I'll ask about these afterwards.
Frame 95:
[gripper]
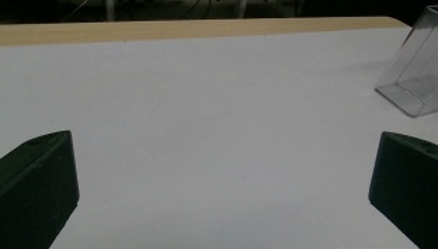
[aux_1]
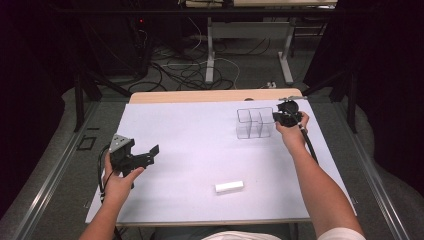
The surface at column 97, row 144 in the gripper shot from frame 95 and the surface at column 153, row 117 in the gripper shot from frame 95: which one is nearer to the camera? The surface at column 97, row 144 in the gripper shot from frame 95
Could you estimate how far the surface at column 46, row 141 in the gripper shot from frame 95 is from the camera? 3.1 inches
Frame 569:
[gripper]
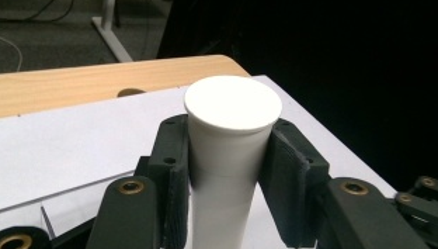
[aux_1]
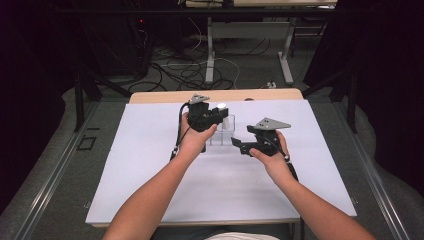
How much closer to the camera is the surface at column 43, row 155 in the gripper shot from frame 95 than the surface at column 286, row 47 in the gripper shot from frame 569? 38.5 inches
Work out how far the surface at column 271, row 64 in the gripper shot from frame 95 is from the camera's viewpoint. 15.6 inches
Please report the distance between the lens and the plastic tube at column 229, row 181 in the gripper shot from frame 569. 3.8 inches
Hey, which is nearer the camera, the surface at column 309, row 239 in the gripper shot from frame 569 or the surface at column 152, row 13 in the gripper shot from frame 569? The surface at column 309, row 239 in the gripper shot from frame 569
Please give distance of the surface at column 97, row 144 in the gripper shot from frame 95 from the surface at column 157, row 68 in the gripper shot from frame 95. 5.2 inches
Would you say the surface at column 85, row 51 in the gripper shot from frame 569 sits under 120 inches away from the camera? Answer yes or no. Yes
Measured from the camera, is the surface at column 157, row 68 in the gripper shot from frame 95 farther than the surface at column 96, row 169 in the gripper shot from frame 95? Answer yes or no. Yes
